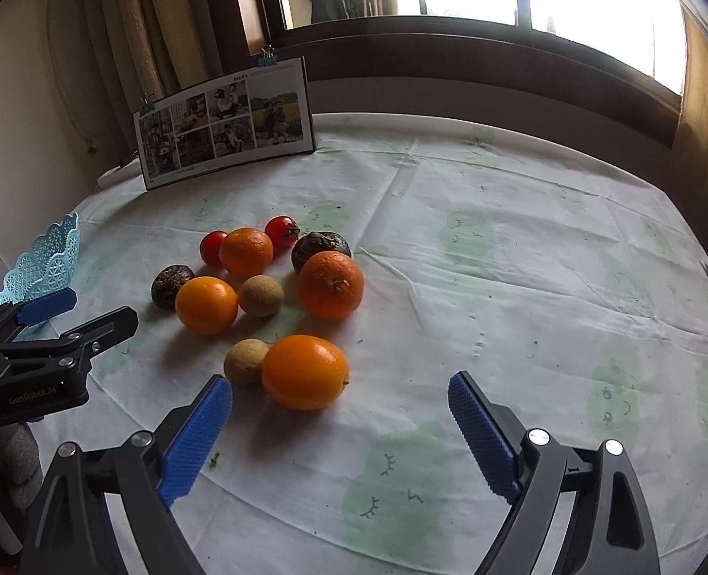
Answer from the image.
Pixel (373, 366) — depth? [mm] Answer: 156 millimetres
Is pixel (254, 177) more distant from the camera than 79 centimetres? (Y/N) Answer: N
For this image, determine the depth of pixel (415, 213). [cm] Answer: 24.9 centimetres
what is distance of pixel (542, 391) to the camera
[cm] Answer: 13.1 centimetres
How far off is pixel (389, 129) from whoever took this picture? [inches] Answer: 15.5 inches
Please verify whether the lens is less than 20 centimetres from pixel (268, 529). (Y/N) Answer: Y
